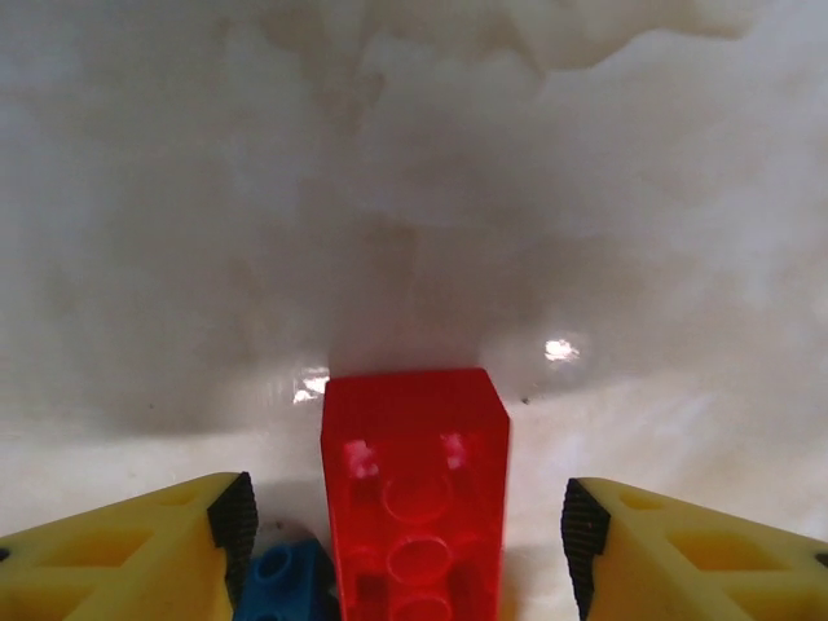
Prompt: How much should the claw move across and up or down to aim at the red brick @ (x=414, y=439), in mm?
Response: Right by 1 millimeter and up by 17 millimeters.

